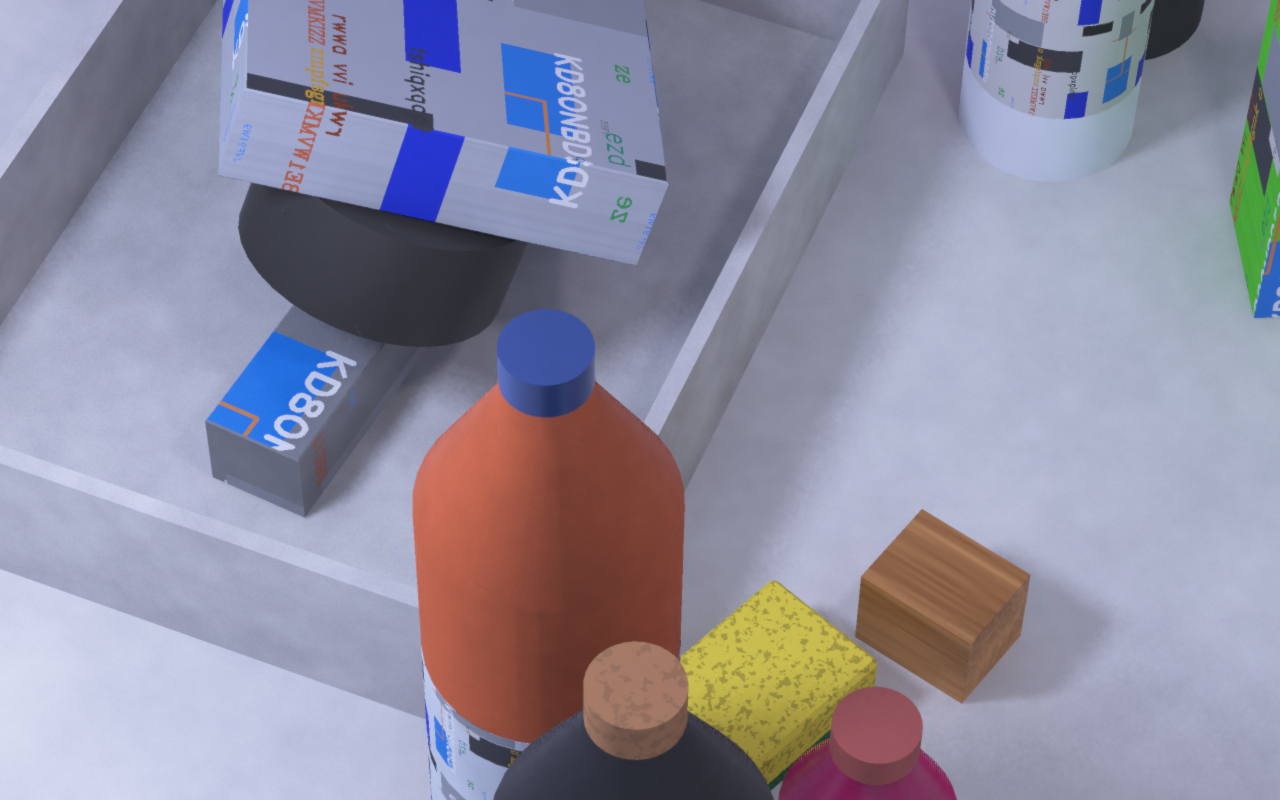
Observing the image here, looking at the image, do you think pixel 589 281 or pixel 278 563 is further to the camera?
pixel 589 281

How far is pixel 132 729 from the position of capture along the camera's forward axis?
140.5 centimetres

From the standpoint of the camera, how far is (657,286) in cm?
153.9

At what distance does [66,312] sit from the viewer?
60.13 inches

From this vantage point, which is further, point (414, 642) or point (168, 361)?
point (168, 361)

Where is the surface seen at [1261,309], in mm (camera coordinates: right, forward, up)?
(258, 1530, 38)

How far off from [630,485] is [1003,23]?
17.15 inches

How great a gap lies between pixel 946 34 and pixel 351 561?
0.383 meters

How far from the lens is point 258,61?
138.1 cm

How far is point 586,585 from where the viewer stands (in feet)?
3.795

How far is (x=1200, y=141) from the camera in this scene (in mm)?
1596

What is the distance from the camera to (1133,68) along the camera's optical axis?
5.071ft

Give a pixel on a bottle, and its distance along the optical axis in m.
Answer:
(537, 551), 1.150 m

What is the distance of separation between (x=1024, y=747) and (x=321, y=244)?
0.330m

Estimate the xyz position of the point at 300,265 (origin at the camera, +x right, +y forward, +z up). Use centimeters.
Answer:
(-13.1, 141.4, 5.2)

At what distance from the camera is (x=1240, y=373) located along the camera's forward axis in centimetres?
151.7

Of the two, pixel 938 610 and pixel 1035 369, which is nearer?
pixel 938 610

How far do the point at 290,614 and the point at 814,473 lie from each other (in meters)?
0.229
